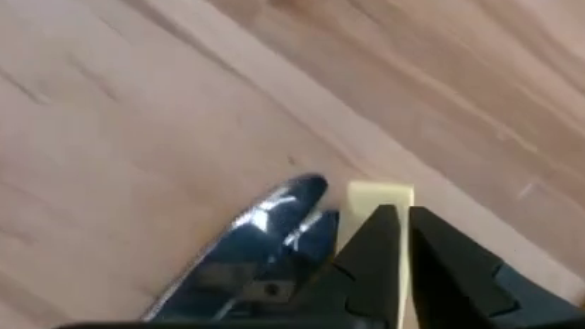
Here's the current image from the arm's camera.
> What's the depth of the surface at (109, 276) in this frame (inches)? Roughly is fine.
5 inches
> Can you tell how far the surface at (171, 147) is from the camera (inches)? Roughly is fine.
5 inches
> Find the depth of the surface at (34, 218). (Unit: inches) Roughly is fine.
5 inches
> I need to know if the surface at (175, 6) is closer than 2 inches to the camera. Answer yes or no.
No
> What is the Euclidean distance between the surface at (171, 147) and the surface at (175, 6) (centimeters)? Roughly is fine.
4 centimeters
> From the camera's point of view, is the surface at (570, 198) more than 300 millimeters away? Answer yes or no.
No
